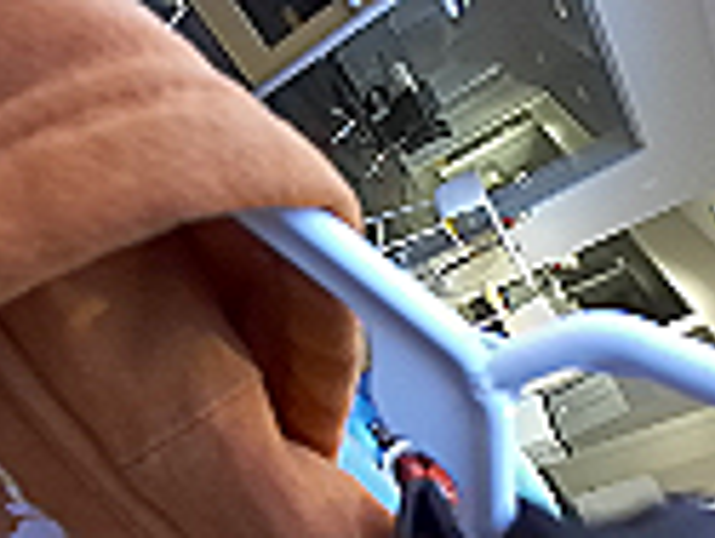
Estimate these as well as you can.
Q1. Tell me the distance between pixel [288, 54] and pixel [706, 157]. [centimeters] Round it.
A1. 279

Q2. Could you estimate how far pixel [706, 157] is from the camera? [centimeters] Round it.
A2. 339

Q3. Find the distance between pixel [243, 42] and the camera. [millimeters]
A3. 3181

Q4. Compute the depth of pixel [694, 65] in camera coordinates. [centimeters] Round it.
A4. 317

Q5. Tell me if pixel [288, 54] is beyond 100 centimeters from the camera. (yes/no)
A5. yes

